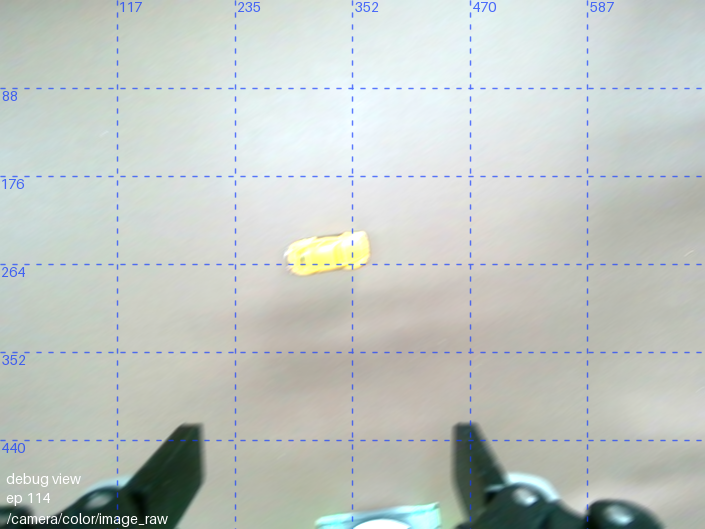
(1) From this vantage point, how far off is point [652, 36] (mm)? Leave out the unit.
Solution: 562
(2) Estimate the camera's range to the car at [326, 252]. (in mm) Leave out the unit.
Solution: 580
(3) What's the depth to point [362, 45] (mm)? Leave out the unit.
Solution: 559
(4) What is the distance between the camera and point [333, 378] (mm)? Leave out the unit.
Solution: 646
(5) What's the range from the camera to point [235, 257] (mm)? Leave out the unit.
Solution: 610
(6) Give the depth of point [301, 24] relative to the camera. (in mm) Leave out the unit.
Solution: 553
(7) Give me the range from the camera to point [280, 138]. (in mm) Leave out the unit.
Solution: 580
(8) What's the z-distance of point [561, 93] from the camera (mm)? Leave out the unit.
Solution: 574
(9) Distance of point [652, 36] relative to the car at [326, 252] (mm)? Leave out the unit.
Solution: 519
